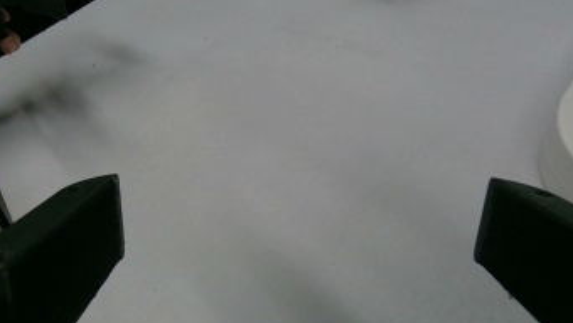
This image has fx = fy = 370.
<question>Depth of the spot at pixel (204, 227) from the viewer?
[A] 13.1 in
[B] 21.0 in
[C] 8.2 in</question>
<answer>[C] 8.2 in</answer>
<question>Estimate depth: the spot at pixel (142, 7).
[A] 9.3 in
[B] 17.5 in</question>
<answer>[B] 17.5 in</answer>
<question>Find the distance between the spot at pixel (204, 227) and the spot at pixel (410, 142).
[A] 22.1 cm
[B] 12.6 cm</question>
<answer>[B] 12.6 cm</answer>
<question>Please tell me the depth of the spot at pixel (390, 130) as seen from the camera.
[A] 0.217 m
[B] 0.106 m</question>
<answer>[A] 0.217 m</answer>
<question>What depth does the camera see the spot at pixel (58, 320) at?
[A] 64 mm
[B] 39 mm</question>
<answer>[A] 64 mm</answer>
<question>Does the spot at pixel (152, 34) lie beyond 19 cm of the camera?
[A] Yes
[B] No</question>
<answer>[A] Yes</answer>
